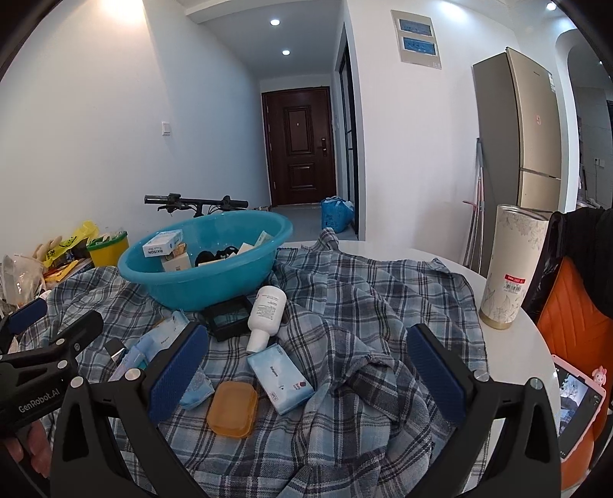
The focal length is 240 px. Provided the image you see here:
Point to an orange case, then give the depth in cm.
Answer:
[231, 410], 17.7 cm

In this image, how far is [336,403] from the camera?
19.6 cm

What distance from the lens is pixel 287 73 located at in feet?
10.306

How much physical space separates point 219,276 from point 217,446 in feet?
0.716

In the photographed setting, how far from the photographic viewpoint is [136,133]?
0.902m

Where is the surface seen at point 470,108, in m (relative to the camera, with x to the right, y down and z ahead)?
(1.211, -1.090, 1.157)

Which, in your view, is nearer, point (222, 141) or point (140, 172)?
point (140, 172)

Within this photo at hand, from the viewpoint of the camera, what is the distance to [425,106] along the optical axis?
1220mm

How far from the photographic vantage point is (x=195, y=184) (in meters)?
1.631

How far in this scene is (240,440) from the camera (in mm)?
160

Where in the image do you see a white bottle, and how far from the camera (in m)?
(266,312), 0.274 m

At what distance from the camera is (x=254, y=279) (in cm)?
36.6

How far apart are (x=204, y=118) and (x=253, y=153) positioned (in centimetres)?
155.3

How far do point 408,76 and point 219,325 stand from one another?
1.760m

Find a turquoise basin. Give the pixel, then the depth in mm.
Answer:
(199, 290), 308 mm

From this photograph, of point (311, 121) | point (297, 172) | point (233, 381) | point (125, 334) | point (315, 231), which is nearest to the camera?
point (233, 381)

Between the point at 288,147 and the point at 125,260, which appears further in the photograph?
the point at 288,147

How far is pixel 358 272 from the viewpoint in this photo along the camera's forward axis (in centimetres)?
42.4

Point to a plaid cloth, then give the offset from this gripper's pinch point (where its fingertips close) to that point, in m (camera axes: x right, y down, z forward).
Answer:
[363,306], offset (0.078, 0.032, 0.181)

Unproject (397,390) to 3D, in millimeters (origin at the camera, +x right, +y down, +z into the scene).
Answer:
(82, 121, 175)

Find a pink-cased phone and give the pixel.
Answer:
[578, 405]

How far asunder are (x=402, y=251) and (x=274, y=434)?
46.5 centimetres

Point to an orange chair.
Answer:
(575, 318)
